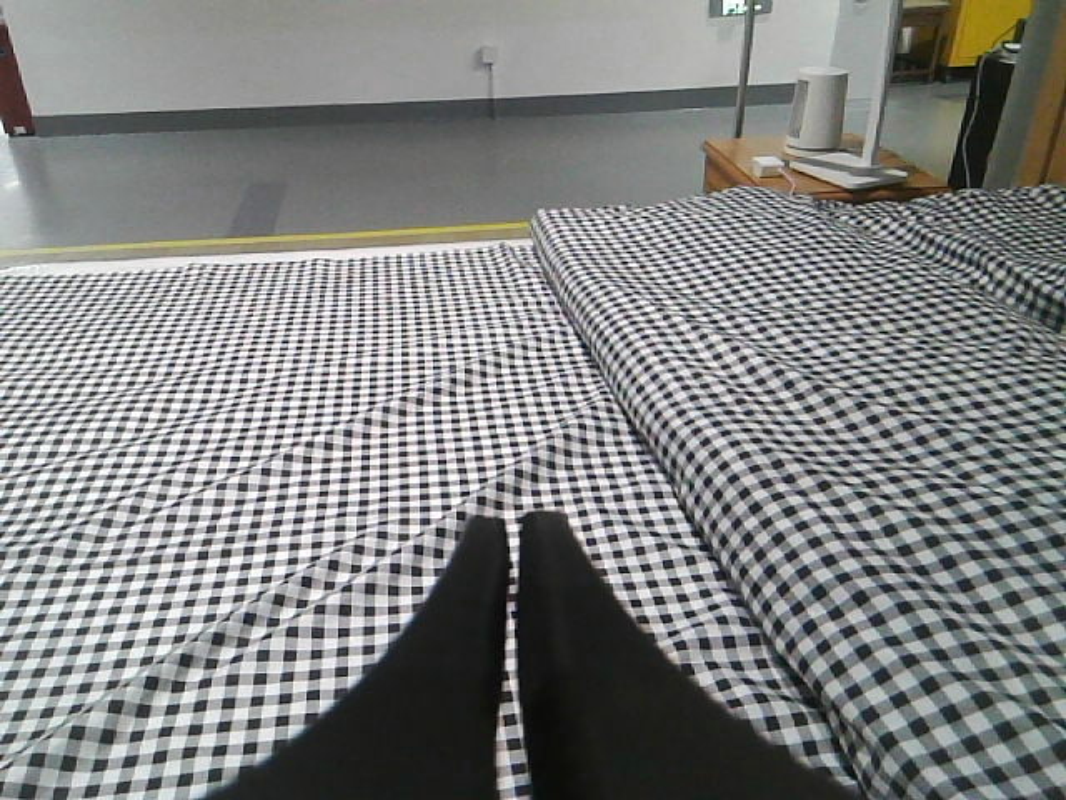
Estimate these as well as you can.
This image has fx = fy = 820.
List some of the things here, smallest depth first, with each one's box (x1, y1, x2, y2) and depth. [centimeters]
1. black white checkered tablecloth: [533, 190, 1066, 800], 77.4 cm
2. black white checkered tablecloth: [0, 247, 851, 798], 86.5 cm
3. black white checkered tablecloth: [821, 185, 1066, 332], 133.0 cm
4. white power strip: [751, 157, 785, 178], 183.3 cm
5. white cylindrical container: [786, 67, 848, 152], 191.1 cm

